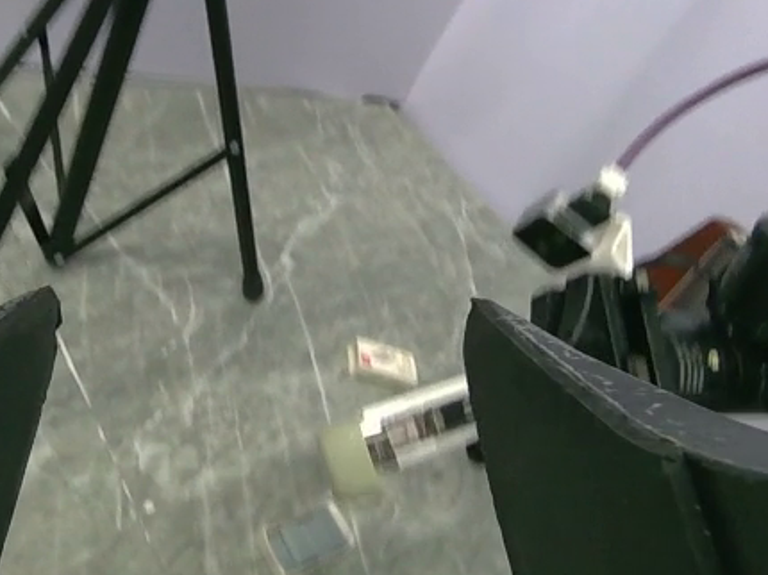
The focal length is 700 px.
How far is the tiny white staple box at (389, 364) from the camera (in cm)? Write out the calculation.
Actual size ≈ 5.9 cm
Endpoints: (347, 355), (417, 371)
Size in pixels = √((417 - 347)² + (371 - 355)²) = 72 px
Distance from the camera = focal length · actual size / size in pixels = 700 · 5.9 / 72 = 57.4 cm
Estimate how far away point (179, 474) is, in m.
0.44
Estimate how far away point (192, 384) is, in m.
0.50
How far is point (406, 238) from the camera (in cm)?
76.3
